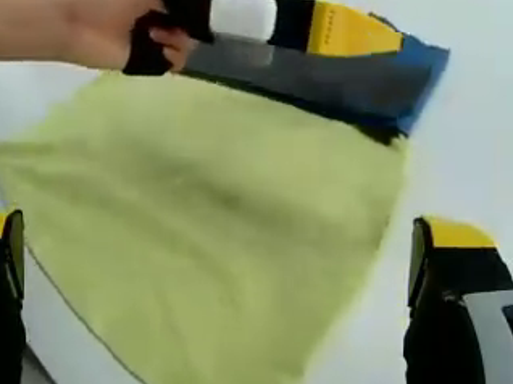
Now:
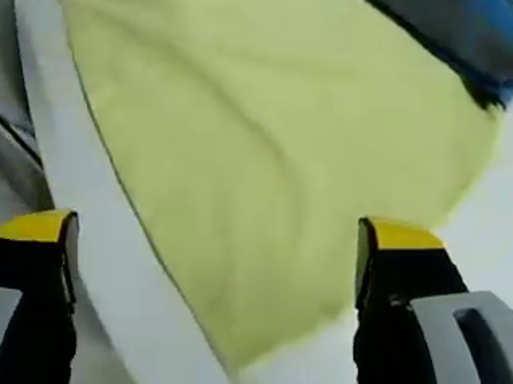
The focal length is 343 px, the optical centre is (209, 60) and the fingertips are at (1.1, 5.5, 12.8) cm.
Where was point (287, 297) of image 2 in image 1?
[245, 368]
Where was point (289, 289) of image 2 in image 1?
[245, 360]
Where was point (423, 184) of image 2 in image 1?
[340, 235]
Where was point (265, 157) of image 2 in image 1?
[194, 257]
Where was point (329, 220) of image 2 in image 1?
[262, 296]
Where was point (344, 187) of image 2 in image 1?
[268, 263]
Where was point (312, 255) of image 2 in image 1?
[255, 328]
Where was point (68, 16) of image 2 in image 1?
out of view
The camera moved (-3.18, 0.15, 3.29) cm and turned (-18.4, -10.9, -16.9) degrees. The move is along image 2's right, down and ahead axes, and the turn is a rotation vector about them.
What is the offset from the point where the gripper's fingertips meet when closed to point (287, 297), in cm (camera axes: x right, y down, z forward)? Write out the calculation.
In image 1: (245, 368)
Lens distortion: too large to triangulate
Depth ≈ 13.4 cm
Right of the camera ≈ 3.8 cm
Down from the camera ≈ 11.5 cm
From the fingertips = (right, down, depth) - fingertips = (3.8, 11.5, 13.4) - (1.1, 5.5, 12.8) = (2.7, 6.0, 0.6) cm
If I closed now, would that point be between the fingertips? no
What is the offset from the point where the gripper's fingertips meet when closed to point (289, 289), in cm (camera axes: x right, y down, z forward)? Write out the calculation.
In image 1: (245, 360)
Lens distortion: too large to triangulate
Depth ≈ 13.7 cm
Right of the camera ≈ 3.9 cm
Down from the camera ≈ 11.2 cm
From the fingertips = (right, down, depth) - fingertips = (3.9, 11.2, 13.7) - (1.1, 5.5, 12.8) = (2.8, 5.7, 0.9) cm
If I closed now, would that point be between the fingertips? no
